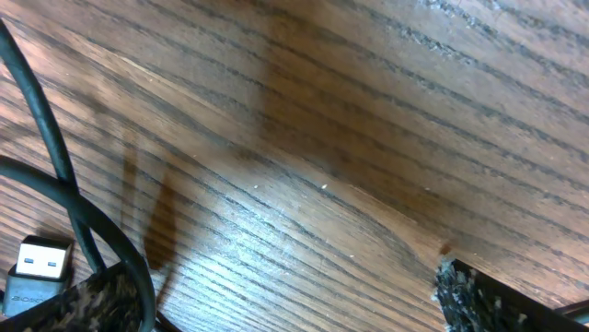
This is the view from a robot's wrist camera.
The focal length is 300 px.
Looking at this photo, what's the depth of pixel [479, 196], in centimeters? About 8.5 cm.
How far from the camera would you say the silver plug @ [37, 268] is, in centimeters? About 9.8 cm.
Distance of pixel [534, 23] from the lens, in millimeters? About 68 mm.
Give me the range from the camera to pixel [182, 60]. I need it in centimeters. About 7.4 cm.
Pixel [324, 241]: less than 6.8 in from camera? Yes.
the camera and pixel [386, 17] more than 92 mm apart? No.
